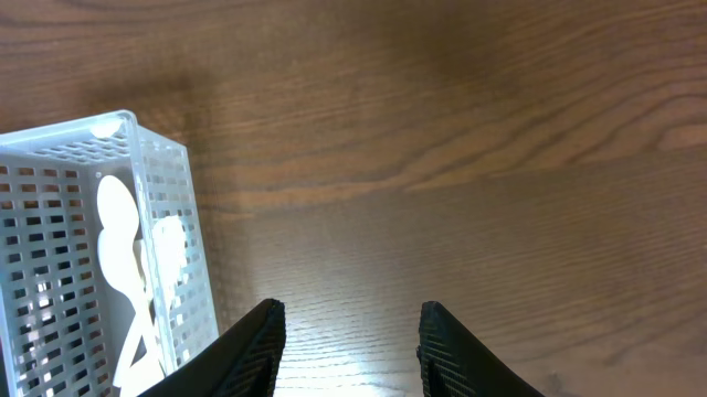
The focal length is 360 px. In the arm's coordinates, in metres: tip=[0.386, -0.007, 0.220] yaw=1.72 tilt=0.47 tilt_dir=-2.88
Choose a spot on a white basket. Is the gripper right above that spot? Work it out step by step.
White basket: pixel (67, 319)
Spot straight below the gripper: (366, 245)
Error right in the picture ≈ -0.249 m
Error up in the picture ≈ -0.062 m
Picture right, in the arm's axes = (cos(yaw), sin(yaw)) = (cos(1.72), sin(1.72)) = (-0.149, 0.989)
Picture up, in the arm's axes = (-sin(yaw), cos(yaw)) = (-0.989, -0.149)
Move = error right × picture right + error up × picture up = -0.249 × (-0.149, 0.989) + (-0.062) × (-0.989, -0.149) = (0.098, -0.237) m
Goal = tip + move = (0.386, -0.007) + (0.098, -0.237) = (0.484, -0.244) m
Length of the move = √(0.098² + (-0.237)²) = 0.256 m
Lined up (within 0.02 m)? 0.256 ≥ 0.02, so no
